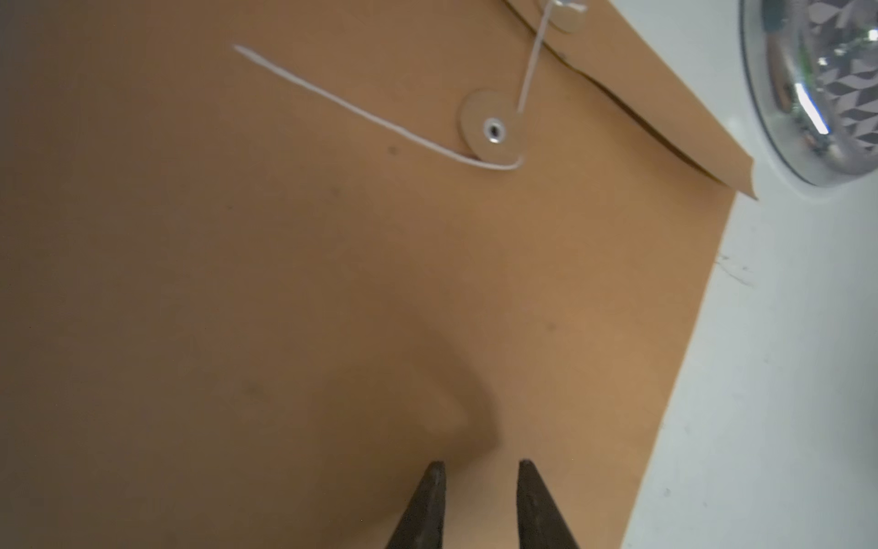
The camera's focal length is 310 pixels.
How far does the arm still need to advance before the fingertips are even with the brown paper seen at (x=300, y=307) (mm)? 18 millimetres
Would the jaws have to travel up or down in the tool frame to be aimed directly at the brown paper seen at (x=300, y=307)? up
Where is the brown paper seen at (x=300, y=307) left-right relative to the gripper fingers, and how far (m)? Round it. left by 0.05 metres
